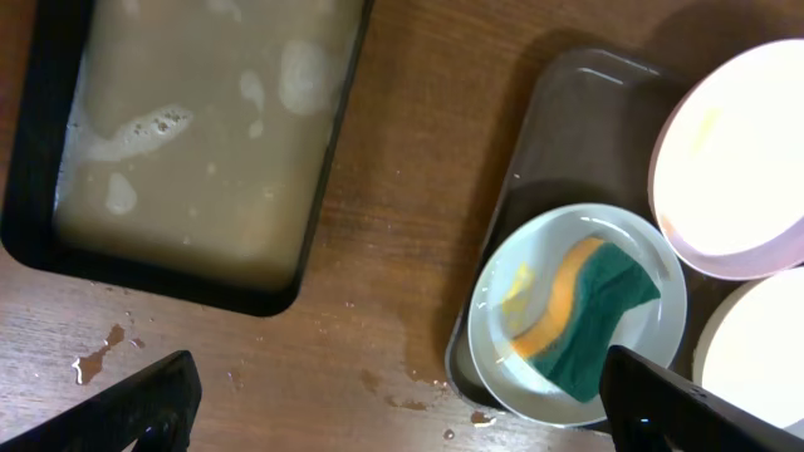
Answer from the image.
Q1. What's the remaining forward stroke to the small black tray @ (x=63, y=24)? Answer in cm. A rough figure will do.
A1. 21 cm

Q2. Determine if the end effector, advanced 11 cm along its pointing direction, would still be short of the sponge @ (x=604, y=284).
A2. Yes

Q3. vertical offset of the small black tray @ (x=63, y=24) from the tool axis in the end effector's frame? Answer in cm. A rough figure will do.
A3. Up: 7 cm

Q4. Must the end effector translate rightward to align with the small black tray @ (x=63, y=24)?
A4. No

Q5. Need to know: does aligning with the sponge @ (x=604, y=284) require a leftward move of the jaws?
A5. No

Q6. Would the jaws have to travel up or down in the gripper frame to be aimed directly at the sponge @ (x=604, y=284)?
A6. Down

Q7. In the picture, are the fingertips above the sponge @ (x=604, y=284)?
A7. No

